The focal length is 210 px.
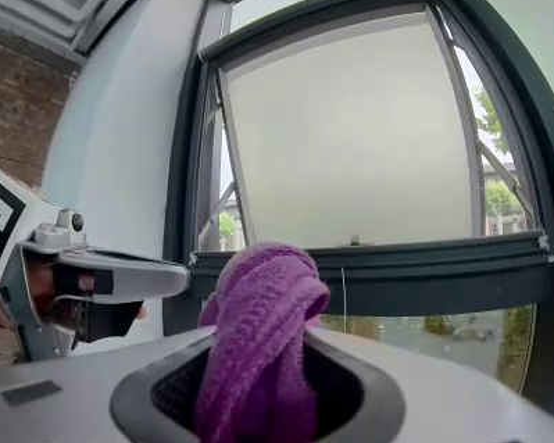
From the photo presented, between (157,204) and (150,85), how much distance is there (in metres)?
0.352

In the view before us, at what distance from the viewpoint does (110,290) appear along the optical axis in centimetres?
12.1

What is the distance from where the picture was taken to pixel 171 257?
506 mm

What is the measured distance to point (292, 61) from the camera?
1.985 ft

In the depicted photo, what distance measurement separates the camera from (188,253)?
512mm

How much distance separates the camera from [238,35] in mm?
532

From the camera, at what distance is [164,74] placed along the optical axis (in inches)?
20.32

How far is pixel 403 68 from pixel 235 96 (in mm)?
569

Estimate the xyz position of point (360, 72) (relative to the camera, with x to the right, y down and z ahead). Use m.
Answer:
(0.250, -0.432, 0.519)

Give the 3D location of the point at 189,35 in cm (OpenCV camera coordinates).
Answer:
(-32.6, -71.8, 60.3)

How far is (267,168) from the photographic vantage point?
2.149 feet

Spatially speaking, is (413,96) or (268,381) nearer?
(268,381)

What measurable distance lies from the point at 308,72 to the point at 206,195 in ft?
1.669

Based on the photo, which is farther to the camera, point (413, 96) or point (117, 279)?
point (413, 96)

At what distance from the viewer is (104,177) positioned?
0.371 metres

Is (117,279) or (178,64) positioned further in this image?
(178,64)

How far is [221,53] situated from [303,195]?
55.6cm
